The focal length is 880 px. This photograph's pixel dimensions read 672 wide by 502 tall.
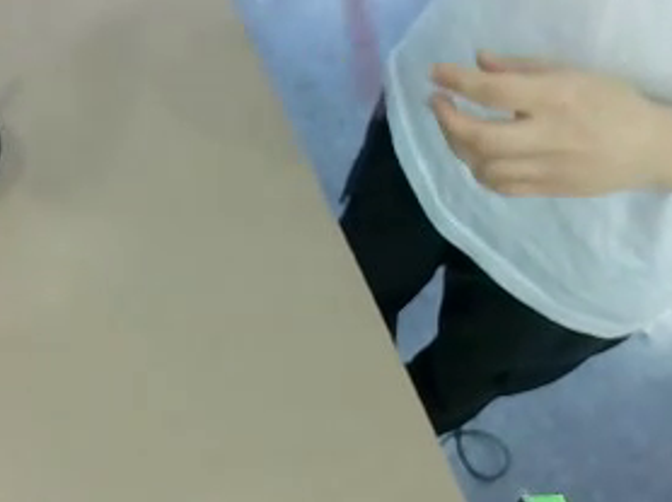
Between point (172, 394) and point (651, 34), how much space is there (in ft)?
1.24

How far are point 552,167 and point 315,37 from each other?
4.898ft

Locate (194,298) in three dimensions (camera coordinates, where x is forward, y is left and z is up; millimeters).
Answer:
(573, 93, -31)

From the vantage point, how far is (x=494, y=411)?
5.315ft

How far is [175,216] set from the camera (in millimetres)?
596

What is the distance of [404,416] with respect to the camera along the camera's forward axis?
1.873 ft

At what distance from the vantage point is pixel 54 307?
54.6 cm

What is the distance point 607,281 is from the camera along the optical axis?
687mm

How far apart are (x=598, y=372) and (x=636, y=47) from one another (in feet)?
4.21

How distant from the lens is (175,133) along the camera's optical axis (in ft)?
2.06

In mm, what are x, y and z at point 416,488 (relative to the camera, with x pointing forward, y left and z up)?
(551, -54, -153)

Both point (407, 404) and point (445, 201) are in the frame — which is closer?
point (407, 404)

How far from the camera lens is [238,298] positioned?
58.1cm

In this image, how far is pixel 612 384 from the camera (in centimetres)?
170.4

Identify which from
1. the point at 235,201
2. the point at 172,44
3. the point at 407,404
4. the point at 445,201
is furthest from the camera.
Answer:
the point at 445,201

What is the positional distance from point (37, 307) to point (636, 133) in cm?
38.7

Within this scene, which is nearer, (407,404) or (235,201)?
(407,404)

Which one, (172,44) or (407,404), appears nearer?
(407,404)

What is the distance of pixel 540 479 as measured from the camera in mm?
1579

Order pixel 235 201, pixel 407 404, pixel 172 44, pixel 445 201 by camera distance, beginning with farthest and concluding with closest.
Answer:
pixel 445 201, pixel 172 44, pixel 235 201, pixel 407 404

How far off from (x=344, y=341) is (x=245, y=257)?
89 millimetres

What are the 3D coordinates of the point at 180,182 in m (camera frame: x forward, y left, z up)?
(0.609, 0.109, 0.049)

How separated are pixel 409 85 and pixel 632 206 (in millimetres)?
253
